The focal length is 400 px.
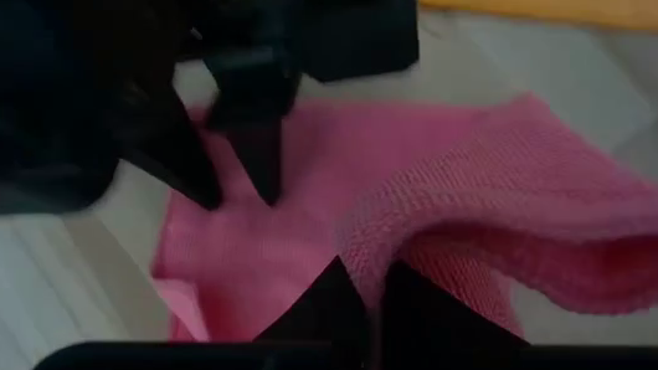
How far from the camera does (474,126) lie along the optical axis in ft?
0.621

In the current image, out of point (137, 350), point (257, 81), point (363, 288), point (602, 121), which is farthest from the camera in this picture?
point (602, 121)

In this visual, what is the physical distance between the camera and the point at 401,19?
0.098m

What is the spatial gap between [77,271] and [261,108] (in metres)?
0.164

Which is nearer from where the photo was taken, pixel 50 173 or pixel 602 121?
pixel 50 173

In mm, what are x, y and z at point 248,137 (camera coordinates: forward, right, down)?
(151, -30, -18)

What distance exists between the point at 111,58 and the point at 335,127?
12.2 cm

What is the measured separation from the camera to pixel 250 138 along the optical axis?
15.2 centimetres

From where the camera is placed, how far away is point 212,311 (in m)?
0.197

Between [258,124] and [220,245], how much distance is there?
0.091m

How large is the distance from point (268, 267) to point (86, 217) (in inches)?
4.38

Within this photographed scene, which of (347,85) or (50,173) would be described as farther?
(347,85)

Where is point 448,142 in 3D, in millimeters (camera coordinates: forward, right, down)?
(189, 56, -20)

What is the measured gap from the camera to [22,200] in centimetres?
8.8

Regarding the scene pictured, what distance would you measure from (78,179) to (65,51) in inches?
0.97

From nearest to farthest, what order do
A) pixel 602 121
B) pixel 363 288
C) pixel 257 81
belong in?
pixel 363 288, pixel 257 81, pixel 602 121

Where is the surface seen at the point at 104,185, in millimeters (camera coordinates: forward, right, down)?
(85, -47, 0)

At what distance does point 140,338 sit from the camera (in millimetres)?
211

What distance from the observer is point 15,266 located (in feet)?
0.751

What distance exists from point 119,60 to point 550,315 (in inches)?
7.49

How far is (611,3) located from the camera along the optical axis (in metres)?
0.182

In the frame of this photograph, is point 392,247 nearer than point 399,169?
Yes

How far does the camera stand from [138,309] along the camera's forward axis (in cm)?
21.2
